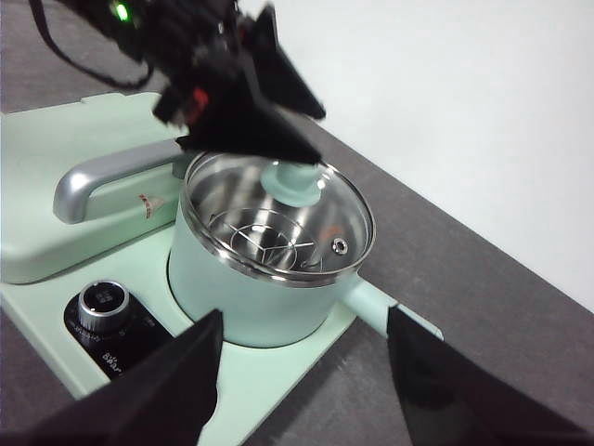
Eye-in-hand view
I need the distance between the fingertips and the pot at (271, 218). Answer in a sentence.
The pot at (271, 218) is located 27.0 cm from the end effector's fingertips.
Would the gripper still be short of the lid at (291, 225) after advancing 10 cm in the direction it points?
Yes.
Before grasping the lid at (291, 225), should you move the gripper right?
No.
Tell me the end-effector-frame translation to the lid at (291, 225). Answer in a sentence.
The TCP reaches the lid at (291, 225) after a tool-frame translation of 1.2 cm left, 7.2 cm down and 25.7 cm forward.
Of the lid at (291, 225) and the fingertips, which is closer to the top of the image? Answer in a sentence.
The lid at (291, 225) is closer to the top edge than the fingertips.
